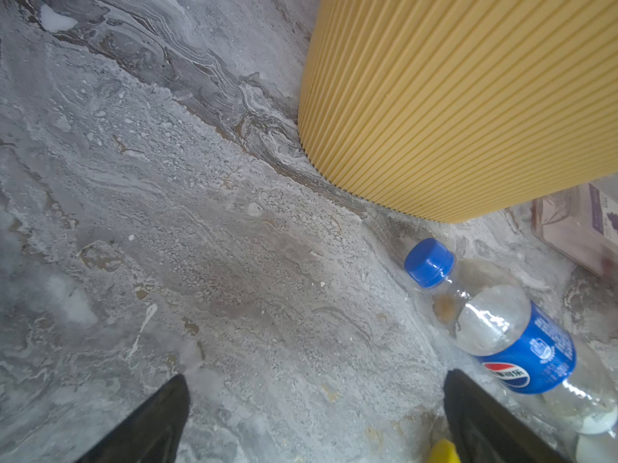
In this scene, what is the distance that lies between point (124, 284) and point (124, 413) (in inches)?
2.53

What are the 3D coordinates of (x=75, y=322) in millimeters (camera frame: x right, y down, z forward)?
(-127, 47, 144)

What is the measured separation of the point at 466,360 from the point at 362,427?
103 millimetres

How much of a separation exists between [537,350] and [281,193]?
0.647ft

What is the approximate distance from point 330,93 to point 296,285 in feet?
0.386

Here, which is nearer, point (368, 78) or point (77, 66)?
point (368, 78)

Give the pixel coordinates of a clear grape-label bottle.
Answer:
(603, 236)

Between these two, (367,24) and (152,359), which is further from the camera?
(152,359)

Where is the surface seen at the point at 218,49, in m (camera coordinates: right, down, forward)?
(-0.074, -0.139, 0.218)

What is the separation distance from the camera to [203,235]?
0.175 meters

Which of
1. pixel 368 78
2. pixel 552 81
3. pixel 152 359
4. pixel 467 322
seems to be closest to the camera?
pixel 552 81

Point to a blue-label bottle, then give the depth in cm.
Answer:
[515,340], 16.0 cm

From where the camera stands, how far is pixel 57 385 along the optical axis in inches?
5.31

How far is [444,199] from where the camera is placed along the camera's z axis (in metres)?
0.187

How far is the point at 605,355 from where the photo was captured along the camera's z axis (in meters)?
0.259

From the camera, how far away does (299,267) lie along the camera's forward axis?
188mm

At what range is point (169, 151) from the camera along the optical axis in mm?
184

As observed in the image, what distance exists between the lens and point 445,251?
0.174m

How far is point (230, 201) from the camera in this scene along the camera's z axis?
18.7cm

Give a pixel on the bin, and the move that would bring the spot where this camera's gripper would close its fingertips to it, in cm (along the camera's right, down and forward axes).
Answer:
(474, 100), offset (6.9, -10.5, 1.7)
